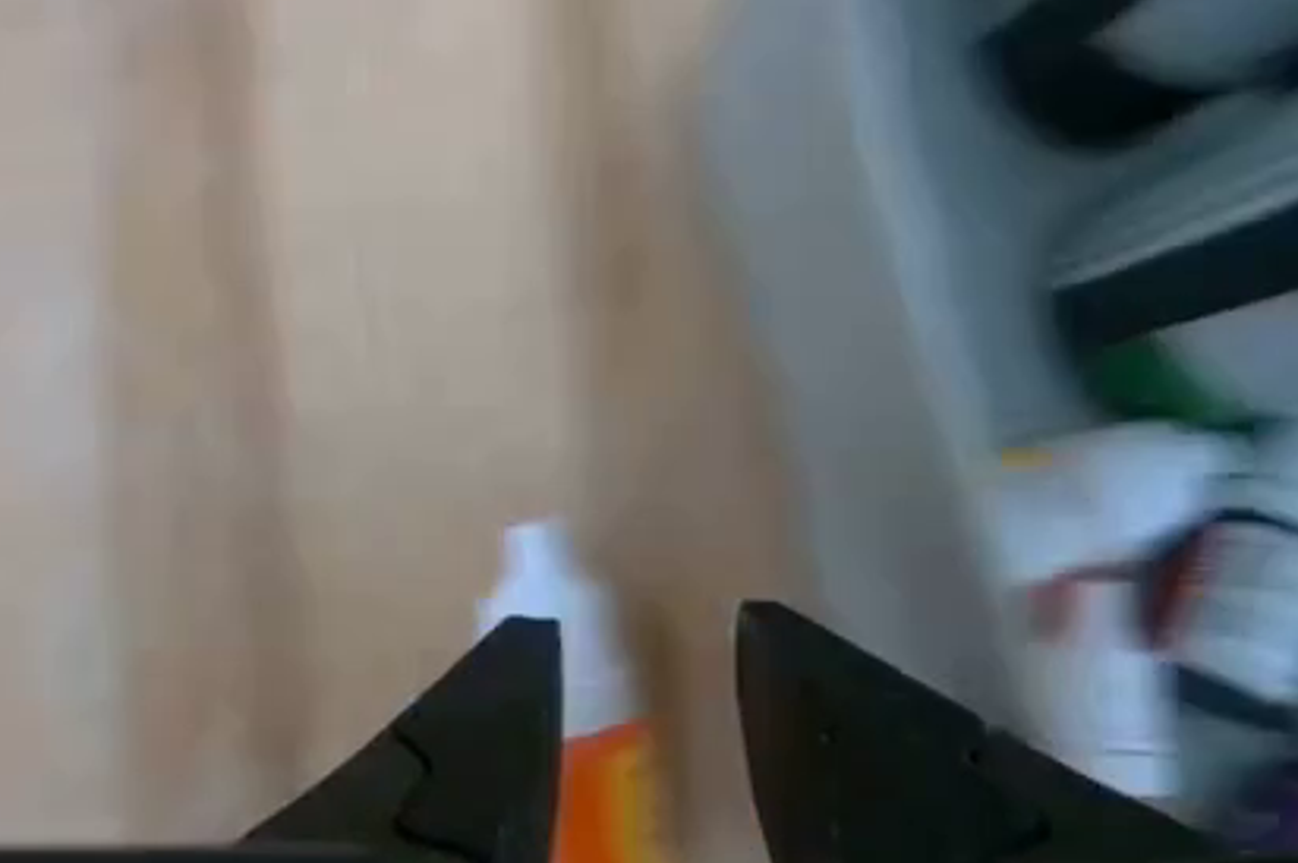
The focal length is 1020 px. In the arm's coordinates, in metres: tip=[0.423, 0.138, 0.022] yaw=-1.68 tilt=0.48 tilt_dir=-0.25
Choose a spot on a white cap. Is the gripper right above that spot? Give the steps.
White cap: pixel (543, 587)
Where the gripper would land: (619, 626)
Error right in the picture ≈ -0.011 m
Error up in the picture ≈ 0.005 m
Picture right, in the arm's axes = (cos(yaw), sin(yaw)) = (cos(-1.68), sin(-1.68)) = (-0.109, -0.994)
Picture up, in the arm's axes = (-sin(yaw), cos(yaw)) = (0.994, -0.109)
Move = error right × picture right + error up × picture up = -0.011 × (-0.109, -0.994) + 0.005 × (0.994, -0.109) = (0.006, 0.010) m
Target = tip + move = (0.423, 0.138) + (0.006, 0.010) = (0.429, 0.148) m
Distance to move = √(0.006² + 0.010²) = 0.012 m
Lined up (within 0.02 m)? 0.012 < 0.02, so yes
